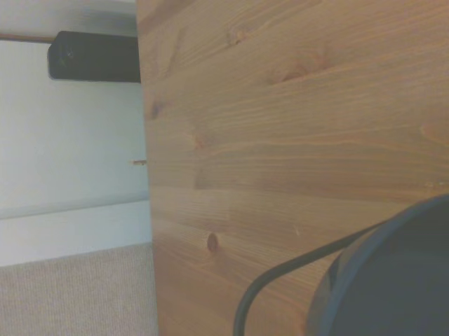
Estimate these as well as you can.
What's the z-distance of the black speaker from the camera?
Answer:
1.676 m
